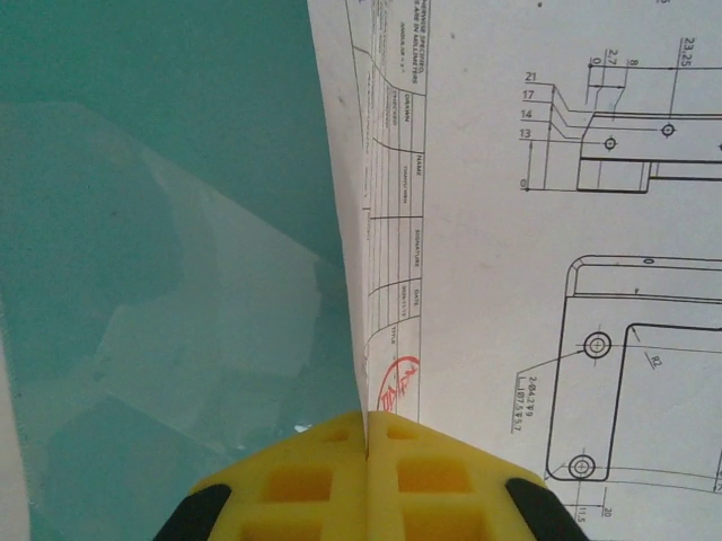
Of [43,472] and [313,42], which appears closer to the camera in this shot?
[313,42]

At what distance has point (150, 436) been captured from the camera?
0.505 ft

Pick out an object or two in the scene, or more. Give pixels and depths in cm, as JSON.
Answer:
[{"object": "teal-green folder", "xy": [147, 147], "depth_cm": 13.5}, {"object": "white sheet", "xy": [530, 225], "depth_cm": 12.8}]

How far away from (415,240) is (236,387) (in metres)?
0.077

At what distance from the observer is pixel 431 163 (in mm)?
125

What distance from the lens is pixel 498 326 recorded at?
0.439 feet

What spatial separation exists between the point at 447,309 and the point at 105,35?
13.0 centimetres

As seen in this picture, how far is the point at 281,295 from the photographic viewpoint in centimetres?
14.1

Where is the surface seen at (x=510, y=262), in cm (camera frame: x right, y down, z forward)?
(4.4, -0.2, 13.0)

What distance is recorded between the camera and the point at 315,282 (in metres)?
0.139

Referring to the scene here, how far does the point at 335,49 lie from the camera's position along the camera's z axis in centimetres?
12.0

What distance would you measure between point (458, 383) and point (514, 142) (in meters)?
0.073

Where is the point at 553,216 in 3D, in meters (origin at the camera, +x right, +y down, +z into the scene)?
(0.055, -0.015, 0.128)

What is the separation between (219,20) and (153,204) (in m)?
0.058

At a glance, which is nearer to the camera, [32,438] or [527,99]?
[527,99]

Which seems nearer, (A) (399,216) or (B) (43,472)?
(A) (399,216)

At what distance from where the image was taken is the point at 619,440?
0.140m

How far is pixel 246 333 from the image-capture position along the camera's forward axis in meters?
0.144
